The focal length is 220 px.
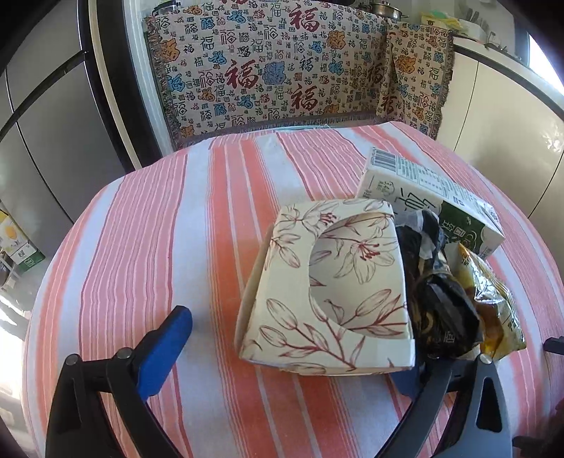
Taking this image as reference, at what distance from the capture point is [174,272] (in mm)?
127

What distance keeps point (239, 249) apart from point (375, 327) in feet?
0.32

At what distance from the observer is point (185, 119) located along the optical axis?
645 mm

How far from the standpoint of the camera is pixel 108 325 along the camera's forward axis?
102mm

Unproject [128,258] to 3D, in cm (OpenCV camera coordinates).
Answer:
(-11.3, 1.1, 13.5)

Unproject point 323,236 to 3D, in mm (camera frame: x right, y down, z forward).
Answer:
(19, -3, 90)

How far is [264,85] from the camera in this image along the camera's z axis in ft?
2.10

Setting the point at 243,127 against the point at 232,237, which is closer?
the point at 232,237

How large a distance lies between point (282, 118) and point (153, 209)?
30.85 inches

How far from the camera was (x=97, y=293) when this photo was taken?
11.5 centimetres

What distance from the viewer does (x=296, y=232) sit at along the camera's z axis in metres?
0.09

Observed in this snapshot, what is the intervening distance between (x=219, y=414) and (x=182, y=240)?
0.11 metres

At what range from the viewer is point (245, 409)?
0.08 meters

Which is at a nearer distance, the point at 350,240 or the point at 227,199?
the point at 350,240

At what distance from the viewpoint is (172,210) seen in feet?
0.54

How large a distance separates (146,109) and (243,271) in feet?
2.39

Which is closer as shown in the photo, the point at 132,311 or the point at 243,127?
the point at 132,311

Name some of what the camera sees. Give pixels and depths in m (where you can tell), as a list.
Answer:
- crumpled black wrapper (437,292): 0.066 m
- floral tissue box (327,285): 0.078 m
- striped tablecloth (176,229): 0.150 m
- patterned throw (282,70): 0.606 m
- yellow snack bag (494,302)
